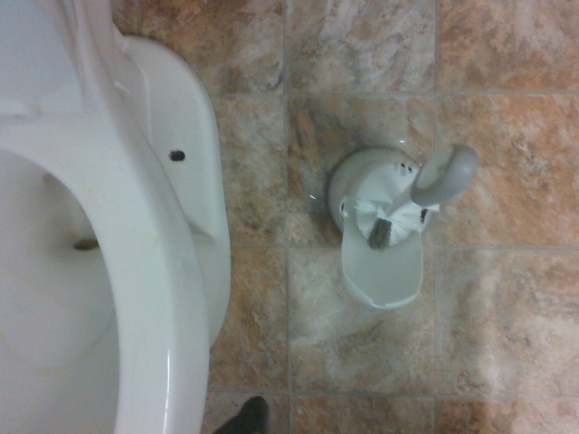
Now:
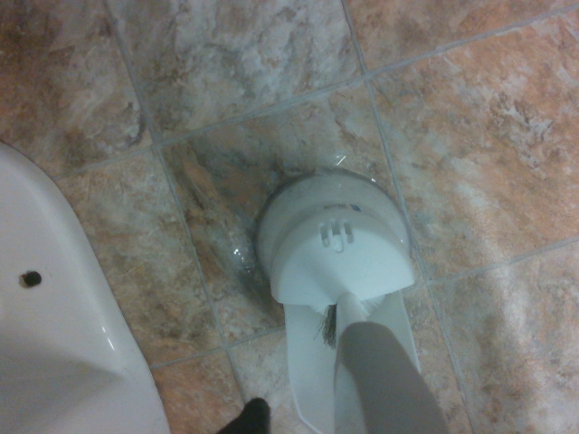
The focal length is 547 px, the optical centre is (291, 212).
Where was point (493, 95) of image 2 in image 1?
[515, 133]
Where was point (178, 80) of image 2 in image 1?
[314, 58]
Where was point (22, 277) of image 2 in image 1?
[171, 152]
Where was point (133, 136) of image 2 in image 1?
[272, 85]
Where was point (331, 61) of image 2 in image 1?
[418, 77]
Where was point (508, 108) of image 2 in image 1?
[523, 145]
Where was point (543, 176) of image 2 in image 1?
[533, 198]
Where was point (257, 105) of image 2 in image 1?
[360, 90]
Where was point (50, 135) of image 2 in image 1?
[218, 67]
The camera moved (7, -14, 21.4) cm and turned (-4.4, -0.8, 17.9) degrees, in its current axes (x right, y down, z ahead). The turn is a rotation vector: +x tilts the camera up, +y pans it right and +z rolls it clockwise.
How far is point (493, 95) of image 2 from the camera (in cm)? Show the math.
Match in image 1: (515, 133)
Lens distortion: small
Without the rotation = (515, 133) rotated by (4.4, 0.8, -17.9) degrees = (486, 21)
Disparity in y = 21 - 95 = -74 px
Pixels from centre = 21 - 212 = -191 px
Depth = (focal length · move down - pixels from centre · move ahead) / disparity = (547 · (-14) - (-191) · 21.4) / (-74) = (-7658 - (-4087.4)) / (-74) = -3570.6 / (-74) = 48.3 cm
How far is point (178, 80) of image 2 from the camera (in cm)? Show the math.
Match in image 1: (314, 58)
Lens distortion: small
Without the rotation = (314, 58) rotated by (4.4, 0.8, -17.9) degrees = (266, 11)
Disparity in x = 266 - 178 = 88 px
Pixels from centre = 266 - 291 = -25 px
Depth = (focal length · move right - pixels from centre · move ahead) / disparity = (547 · 7 - (-25) · 21.4) / 88 = (3829 - (-535)) / 88 = 4364 / 88 = 49.6 cm
